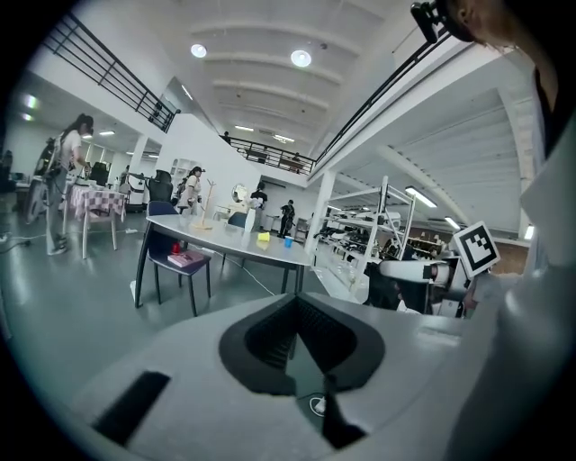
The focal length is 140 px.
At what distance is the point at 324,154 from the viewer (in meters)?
4.698

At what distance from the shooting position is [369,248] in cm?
139.7

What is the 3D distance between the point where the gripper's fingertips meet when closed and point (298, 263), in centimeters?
65.3

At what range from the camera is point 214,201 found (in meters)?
3.792

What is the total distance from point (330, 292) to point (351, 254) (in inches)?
31.62

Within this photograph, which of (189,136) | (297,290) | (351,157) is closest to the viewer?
(297,290)

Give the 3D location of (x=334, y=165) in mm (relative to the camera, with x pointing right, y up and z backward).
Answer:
(951, 1419, -2873)

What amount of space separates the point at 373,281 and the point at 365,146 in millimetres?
1983

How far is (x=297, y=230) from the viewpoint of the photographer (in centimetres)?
603.9

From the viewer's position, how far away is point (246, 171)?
390.6 cm

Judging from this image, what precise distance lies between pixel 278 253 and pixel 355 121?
347.4cm

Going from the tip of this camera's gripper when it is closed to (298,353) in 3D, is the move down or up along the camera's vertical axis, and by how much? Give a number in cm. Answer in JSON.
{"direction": "down", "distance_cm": 97.3}

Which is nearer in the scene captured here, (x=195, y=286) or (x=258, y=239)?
(x=258, y=239)

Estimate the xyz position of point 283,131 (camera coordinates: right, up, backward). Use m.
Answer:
(-0.572, 5.784, -7.150)

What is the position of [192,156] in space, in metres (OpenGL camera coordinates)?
(-3.182, 2.259, -3.447)

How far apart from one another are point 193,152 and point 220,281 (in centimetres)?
427.9

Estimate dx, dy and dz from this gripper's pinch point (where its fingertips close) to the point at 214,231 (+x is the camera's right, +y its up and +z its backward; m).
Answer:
(-0.552, 0.022, -0.764)

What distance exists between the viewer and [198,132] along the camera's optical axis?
3401 mm

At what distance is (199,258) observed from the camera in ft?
3.158

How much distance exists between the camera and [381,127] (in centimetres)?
135.0

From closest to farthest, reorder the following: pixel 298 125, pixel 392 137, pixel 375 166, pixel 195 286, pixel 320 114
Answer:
pixel 195 286
pixel 392 137
pixel 375 166
pixel 320 114
pixel 298 125

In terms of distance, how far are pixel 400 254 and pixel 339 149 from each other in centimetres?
233.9

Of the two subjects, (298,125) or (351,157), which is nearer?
(351,157)

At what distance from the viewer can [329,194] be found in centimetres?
330.2

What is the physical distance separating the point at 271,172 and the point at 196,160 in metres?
2.780

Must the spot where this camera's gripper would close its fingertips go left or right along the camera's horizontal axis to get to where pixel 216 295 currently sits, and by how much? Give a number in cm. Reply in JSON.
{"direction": "left", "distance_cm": 78.6}

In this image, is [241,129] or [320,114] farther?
[241,129]
